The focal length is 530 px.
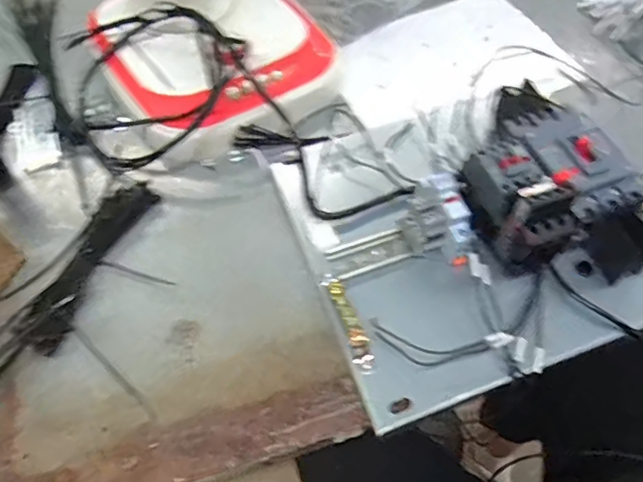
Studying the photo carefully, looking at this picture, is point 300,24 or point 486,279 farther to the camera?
point 300,24

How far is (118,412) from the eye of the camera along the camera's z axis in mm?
436

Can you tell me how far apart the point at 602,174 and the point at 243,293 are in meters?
0.347

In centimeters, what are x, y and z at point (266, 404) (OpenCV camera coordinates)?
(-4.6, 13.6, 44.0)

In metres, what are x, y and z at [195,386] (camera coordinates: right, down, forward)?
(-0.105, 0.122, 0.448)

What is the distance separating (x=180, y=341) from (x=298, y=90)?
304 millimetres

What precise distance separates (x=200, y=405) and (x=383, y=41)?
1.633 ft

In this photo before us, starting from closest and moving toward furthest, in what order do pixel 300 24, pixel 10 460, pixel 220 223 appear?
pixel 10 460
pixel 220 223
pixel 300 24

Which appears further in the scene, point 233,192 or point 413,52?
point 413,52

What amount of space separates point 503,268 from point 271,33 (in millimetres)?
387

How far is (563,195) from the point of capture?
1.347 ft

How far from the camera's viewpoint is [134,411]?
436mm

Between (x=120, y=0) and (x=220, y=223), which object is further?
(x=120, y=0)

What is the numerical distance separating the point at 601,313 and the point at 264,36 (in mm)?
471

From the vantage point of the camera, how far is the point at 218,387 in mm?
449

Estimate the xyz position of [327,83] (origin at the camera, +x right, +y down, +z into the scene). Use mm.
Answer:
(8, -188, 626)

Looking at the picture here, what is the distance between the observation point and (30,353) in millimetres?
458

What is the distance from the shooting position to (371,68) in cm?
67.0

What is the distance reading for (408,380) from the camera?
1.421 feet

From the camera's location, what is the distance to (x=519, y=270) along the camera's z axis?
1.537 feet

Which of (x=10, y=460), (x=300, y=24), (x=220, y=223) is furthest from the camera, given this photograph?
(x=300, y=24)

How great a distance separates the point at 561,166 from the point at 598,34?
13.51 inches

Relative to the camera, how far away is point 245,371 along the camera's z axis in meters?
0.458
